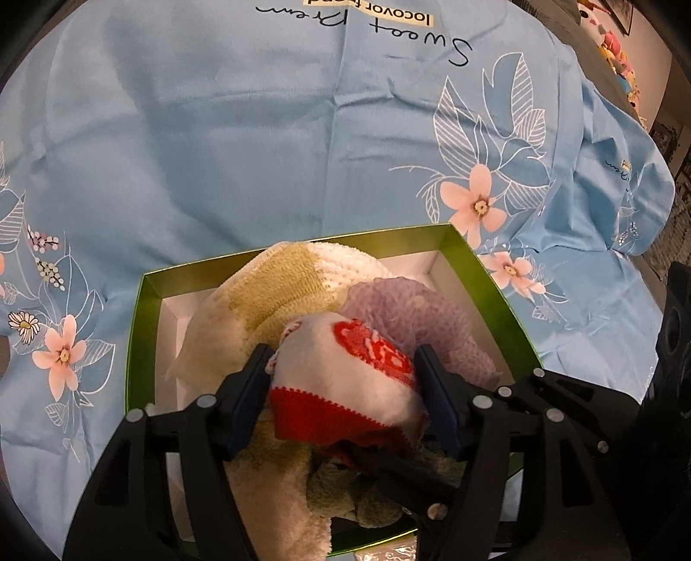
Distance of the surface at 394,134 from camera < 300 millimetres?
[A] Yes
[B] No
A
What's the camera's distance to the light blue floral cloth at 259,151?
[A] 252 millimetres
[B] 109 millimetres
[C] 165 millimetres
C
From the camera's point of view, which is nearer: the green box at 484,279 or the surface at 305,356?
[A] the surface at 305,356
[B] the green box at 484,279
A
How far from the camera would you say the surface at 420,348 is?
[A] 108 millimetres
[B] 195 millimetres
A
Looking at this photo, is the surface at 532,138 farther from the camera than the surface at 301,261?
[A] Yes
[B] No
A
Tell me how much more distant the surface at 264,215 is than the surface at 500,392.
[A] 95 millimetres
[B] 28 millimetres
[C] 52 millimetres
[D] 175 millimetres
A
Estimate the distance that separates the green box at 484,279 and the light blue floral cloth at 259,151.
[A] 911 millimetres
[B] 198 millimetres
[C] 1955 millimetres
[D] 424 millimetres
B
